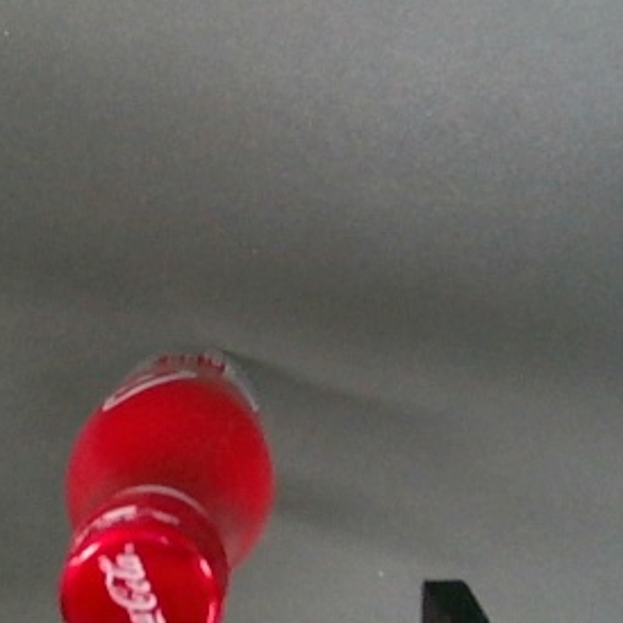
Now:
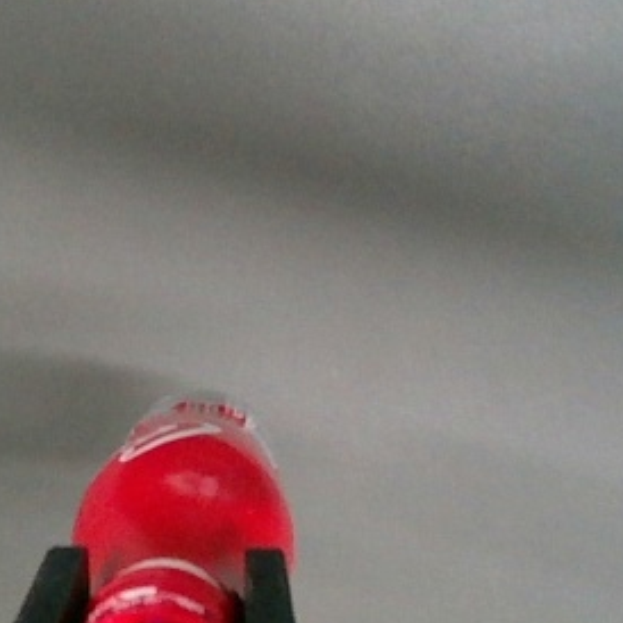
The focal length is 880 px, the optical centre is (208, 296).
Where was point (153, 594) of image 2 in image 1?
moved
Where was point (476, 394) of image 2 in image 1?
[580, 583]
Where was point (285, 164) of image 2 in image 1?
[286, 298]
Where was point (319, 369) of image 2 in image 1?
[362, 571]
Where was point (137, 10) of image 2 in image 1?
[66, 111]
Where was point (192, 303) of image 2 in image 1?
hidden
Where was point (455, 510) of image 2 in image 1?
out of view
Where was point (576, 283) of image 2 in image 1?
out of view
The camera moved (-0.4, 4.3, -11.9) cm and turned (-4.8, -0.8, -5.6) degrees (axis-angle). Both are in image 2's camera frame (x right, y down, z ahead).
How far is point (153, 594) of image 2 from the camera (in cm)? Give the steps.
In image 1: it moved, so can't triangulate
Depth by eye ~ 12.9 cm
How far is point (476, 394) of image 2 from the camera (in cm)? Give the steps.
In image 1: (580, 583)
Lens distortion: small
Without the rotation = (580, 583) rotated by (4.8, 0.8, 5.6) degrees = (559, 539)
Shift in y = 539 - 394 = 145 px
Pixels from centre = 539 - 296 = 243 px
Depth = (focal length * move down - pixels from centre * move ahead) / shift = (880 * 4.3 - 243 * (-11.9)) / 145 = (3784 - (-2891.7)) / 145 = 6675.7 / 145 = 46.0 cm
